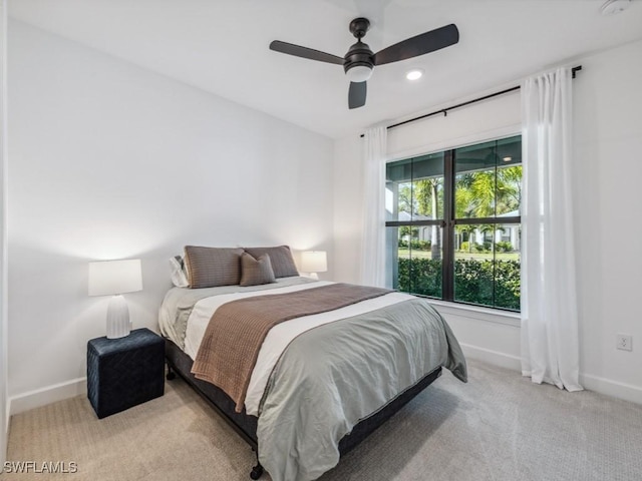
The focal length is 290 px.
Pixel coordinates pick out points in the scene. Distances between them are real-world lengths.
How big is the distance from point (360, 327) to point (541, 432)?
4.48ft

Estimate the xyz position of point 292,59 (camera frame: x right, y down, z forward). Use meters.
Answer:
(-0.24, -1.50, 2.45)

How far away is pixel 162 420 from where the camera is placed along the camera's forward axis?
1.94 meters

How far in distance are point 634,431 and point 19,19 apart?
16.0 feet

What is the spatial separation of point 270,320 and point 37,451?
4.90 feet

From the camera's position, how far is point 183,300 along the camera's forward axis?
2.28 meters

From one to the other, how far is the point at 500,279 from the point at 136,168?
12.0 feet

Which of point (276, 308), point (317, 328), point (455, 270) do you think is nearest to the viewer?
point (317, 328)

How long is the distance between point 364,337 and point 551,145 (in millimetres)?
2358

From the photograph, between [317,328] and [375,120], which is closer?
[317,328]

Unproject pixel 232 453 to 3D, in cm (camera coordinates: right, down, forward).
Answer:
(-49, 118, 164)

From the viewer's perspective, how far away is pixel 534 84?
2.59 metres

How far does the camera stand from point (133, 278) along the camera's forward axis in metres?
2.16

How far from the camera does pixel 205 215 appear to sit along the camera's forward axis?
3016 mm

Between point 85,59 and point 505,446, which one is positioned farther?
point 85,59

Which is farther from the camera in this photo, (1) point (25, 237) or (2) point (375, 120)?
(2) point (375, 120)

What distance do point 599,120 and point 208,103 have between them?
11.4 ft

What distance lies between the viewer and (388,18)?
198cm

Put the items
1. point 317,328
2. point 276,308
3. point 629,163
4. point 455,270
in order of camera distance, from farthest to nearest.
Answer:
point 455,270 → point 629,163 → point 276,308 → point 317,328

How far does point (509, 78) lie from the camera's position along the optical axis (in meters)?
2.72

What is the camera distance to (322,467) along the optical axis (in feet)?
3.92

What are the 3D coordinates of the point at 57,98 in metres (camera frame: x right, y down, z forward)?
(-1.96, -1.05, 2.19)

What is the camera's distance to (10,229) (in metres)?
2.00
